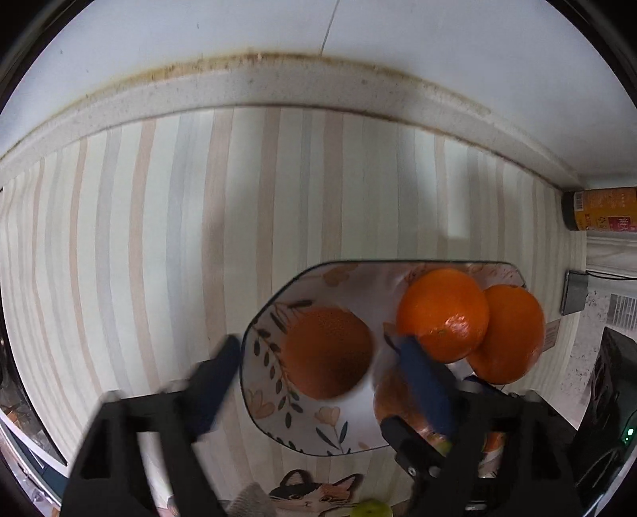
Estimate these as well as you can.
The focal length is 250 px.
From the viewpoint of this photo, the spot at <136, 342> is 146 millimetres away.
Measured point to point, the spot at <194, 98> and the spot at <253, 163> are 69 millimetres apart.
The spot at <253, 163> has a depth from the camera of 150 millimetres.
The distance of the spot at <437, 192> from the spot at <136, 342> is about 270 millimetres.
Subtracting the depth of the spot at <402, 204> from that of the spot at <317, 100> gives -29 millimetres.
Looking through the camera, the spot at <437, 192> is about 177 millimetres away.
